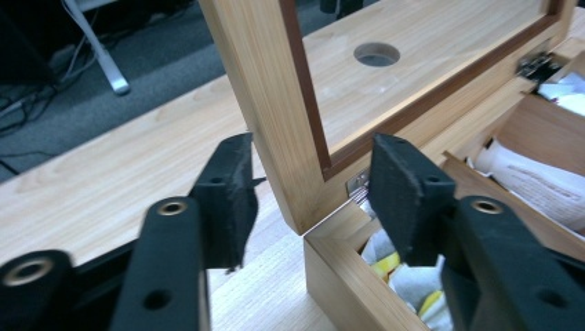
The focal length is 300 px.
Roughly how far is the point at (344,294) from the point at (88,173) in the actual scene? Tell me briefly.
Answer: roughly 9.2 in
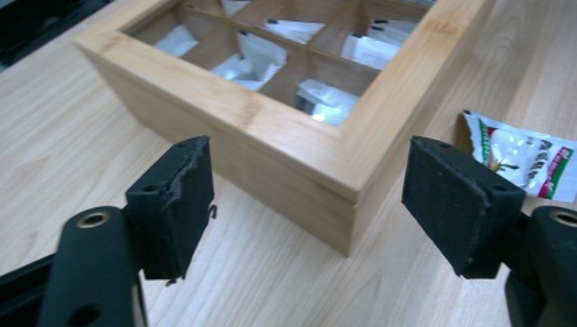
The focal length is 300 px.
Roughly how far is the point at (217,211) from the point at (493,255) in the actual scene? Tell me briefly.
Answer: roughly 6.9 in
